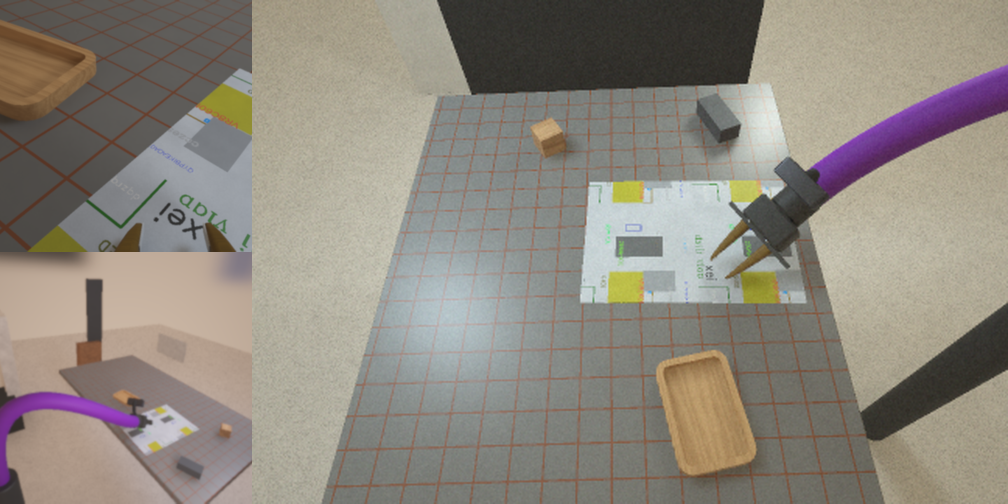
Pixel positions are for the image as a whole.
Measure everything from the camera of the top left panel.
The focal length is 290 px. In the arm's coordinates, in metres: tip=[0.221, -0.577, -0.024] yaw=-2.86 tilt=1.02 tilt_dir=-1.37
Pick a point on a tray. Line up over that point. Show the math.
Tray: pixel (10, 67)
Where the gripper would land if lowered vertically: (170, 235)
Gap right in the picture ≈ -0.126 m
Gap up in the picture ≈ 0.129 m
Picture right, in the arm's axes = (cos(yaw), sin(yaw)) = (cos(-2.86), sin(-2.86)) = (-0.961, -0.278)
Picture up, in the arm's axes = (-sin(yaw), cos(yaw)) = (0.278, -0.961)
Move = gap right · picture right + gap up · picture up = -0.126 · (-0.961, -0.278) + 0.129 · (0.278, -0.961) = (0.157, -0.089) m
Goal = tip + move = (0.221, -0.577) + (0.157, -0.089) = (0.378, -0.666) m
Length of the move = √(0.157² + (-0.089)²) = 0.180 m
Lined up before moving (within 0.02 m)? 0.180 ≥ 0.02, so no
